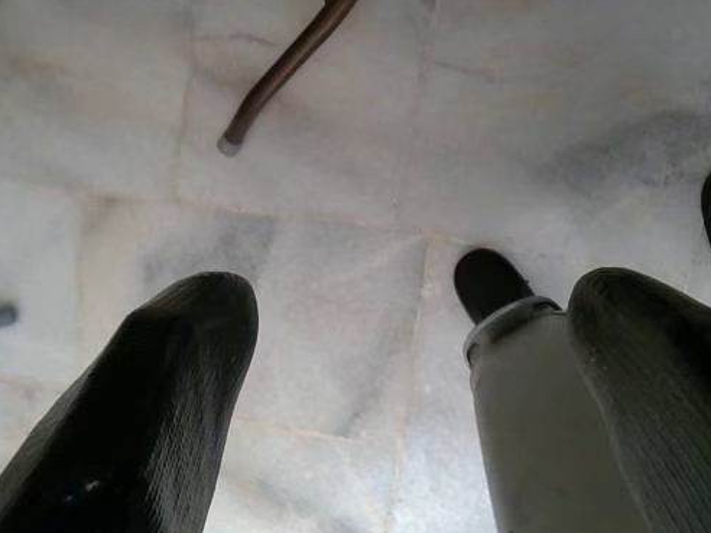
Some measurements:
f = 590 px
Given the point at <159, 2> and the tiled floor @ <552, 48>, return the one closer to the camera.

Looks like the tiled floor @ <552, 48>.

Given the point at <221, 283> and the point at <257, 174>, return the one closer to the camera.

Looks like the point at <221, 283>.

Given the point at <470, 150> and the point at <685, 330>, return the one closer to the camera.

Looks like the point at <685, 330>.

